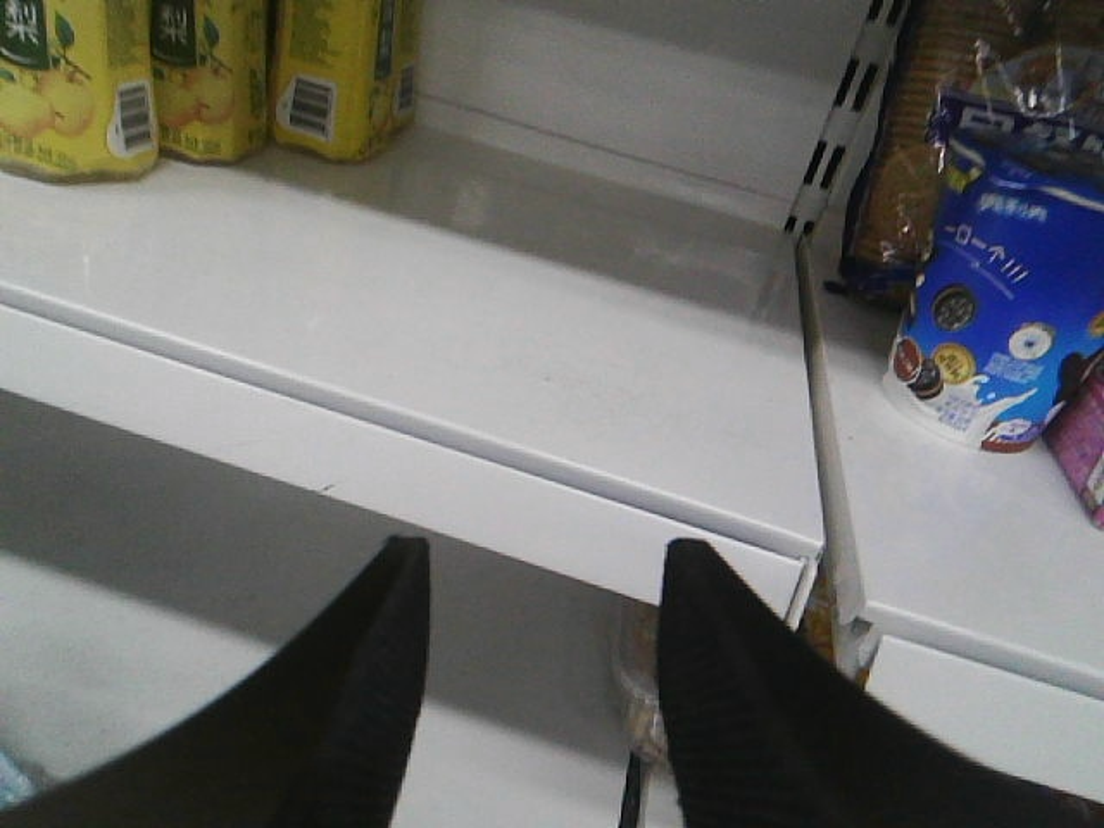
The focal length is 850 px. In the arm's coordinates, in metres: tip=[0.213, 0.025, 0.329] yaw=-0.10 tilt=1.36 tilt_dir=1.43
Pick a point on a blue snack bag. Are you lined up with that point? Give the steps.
Blue snack bag: pixel (1011, 292)
Where the gripper would land if lowered straight down: below the image
Offset right in the image ≈ 0.178 m
Offset up in the image ≈ 0.197 m
Image right, in the arm's axes = (cos(yaw), sin(yaw)) = (cos(-0.10), sin(-0.10)) = (0.995, -0.100)
Image up, in the arm's axes = (-sin(yaw), cos(yaw)) = (0.100, 0.995)
Move = offset right × image right + offset up × image up = 0.178 × (0.995, -0.100) + 0.197 × (0.100, 0.995) = (0.197, 0.178) m
Goal = tip + move = (0.213, 0.025) + (0.197, 0.178) = (0.410, 0.203) m
Length of the move = √(0.197² + 0.178²) = 0.266 m
Lined up (within 0.02 m)? 0.266 ≥ 0.02, so no
